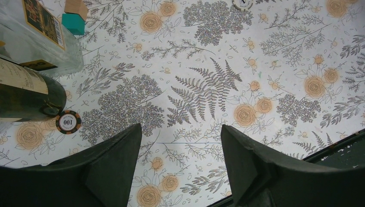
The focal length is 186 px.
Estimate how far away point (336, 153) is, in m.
0.33
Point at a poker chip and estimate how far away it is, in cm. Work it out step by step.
Pixel: (69, 121)
Edges: (59, 131), (77, 113)
Apparent size = √((77 - 59)² + (131 - 113)²) = 25 px
True size ≈ 4.0 cm
Depth = focal length × true size / apparent size = 186 × 4.0 / 25 = 29.8 cm
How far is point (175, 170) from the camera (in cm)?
31.2
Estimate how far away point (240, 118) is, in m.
0.33
